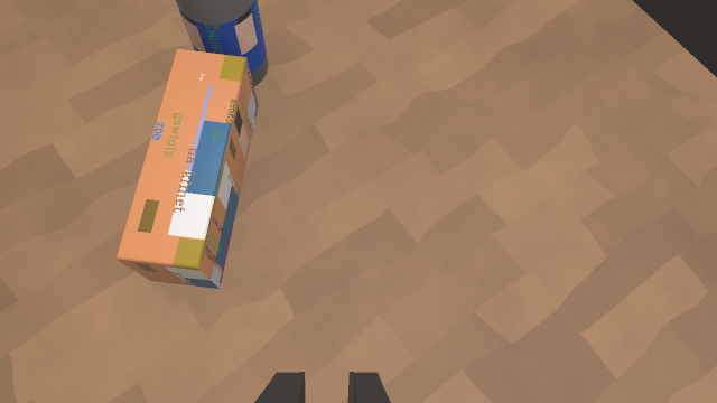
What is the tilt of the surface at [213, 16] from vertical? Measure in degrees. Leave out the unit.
0
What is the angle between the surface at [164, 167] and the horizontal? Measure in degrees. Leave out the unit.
0
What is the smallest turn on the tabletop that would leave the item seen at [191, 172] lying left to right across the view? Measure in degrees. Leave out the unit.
84
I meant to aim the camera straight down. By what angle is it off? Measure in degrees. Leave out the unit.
21
